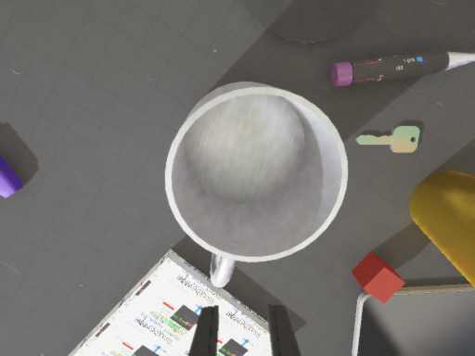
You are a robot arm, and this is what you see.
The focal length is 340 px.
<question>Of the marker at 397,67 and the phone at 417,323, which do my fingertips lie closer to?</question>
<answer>marker</answer>
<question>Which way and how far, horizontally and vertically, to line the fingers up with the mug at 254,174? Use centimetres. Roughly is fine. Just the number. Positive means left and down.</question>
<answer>[-1, +0]</answer>
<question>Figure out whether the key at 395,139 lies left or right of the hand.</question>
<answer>right</answer>
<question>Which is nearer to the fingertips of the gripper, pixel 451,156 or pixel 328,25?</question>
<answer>pixel 328,25</answer>
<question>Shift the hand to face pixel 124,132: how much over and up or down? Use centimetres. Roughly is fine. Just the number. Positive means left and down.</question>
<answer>[+8, -3]</answer>
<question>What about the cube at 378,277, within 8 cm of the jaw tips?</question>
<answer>nope</answer>
